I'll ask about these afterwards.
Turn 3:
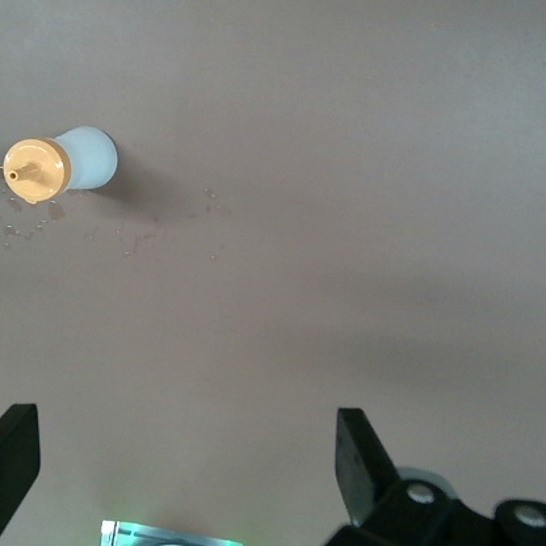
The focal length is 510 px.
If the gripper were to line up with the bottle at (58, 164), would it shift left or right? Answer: Left.
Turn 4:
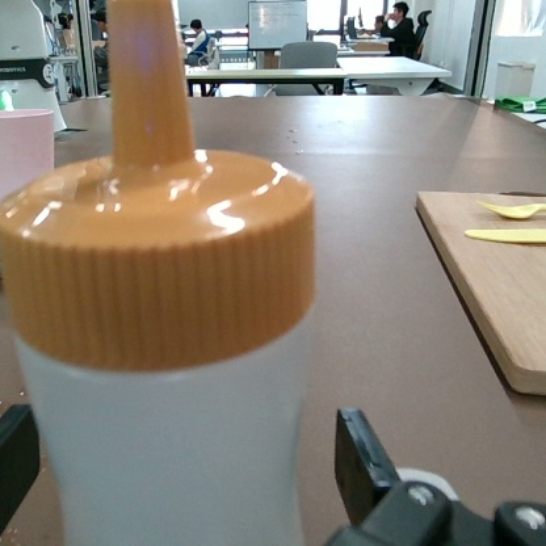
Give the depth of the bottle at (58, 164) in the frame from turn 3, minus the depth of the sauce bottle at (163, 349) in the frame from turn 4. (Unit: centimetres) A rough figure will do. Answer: 35 cm.
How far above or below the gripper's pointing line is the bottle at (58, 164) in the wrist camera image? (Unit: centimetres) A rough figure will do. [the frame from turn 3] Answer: Up: 9 cm.
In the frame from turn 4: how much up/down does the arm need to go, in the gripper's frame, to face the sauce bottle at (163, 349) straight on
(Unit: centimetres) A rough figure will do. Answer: Up: 5 cm.
